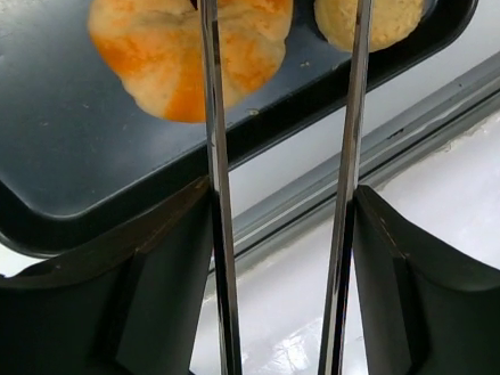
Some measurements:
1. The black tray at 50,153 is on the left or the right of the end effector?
left
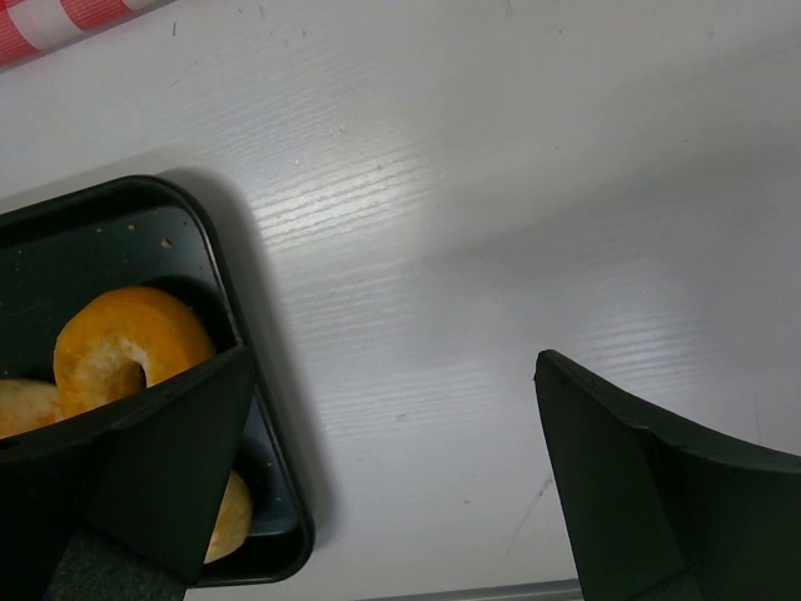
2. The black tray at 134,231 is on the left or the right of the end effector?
left
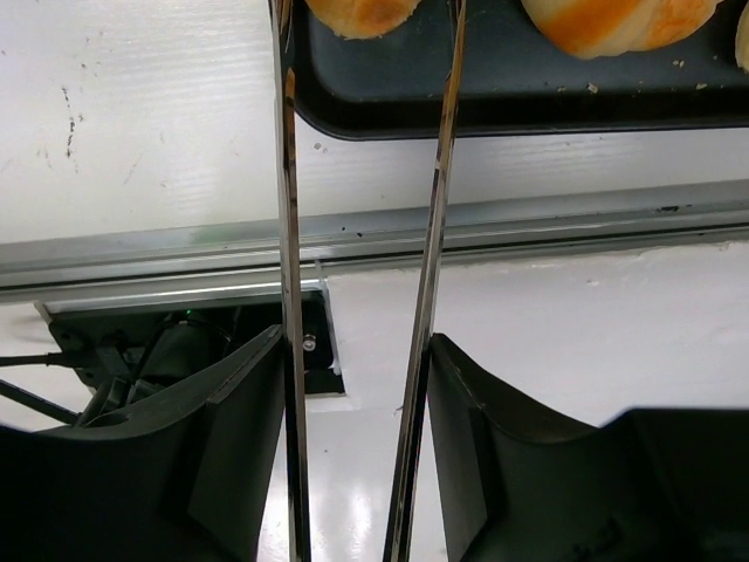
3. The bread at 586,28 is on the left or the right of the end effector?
right
